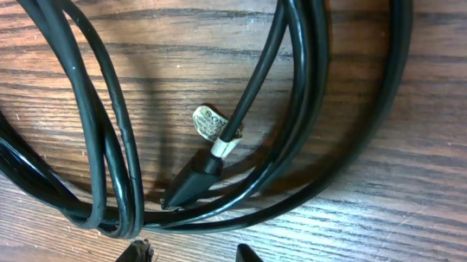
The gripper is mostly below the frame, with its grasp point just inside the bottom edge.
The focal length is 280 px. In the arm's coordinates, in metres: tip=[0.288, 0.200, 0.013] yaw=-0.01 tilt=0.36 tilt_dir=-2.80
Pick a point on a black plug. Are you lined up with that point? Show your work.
Black plug: at (196, 180)
Going straight down, the gripper lands at: (209, 224)
Gap right in the picture ≈ -0.004 m
Gap up in the picture ≈ 0.021 m
Picture right, in the arm's axes = (cos(yaw), sin(yaw)) = (cos(-0.01), sin(-0.01)) = (1.000, -0.010)
Picture up, in the arm's axes = (-sin(yaw), cos(yaw)) = (0.010, 1.000)
Move = gap right × picture right + gap up × picture up = -0.004 × (1.000, -0.010) + 0.021 × (0.010, 1.000) = (-0.004, 0.021) m
New position = tip + move = (0.288, 0.200) + (-0.004, 0.021) = (0.284, 0.221) m
Length of the move = √((-0.004)² + 0.021²) = 0.021 m
Lined up (within 0.02 m)? 0.021 ≥ 0.02, so no
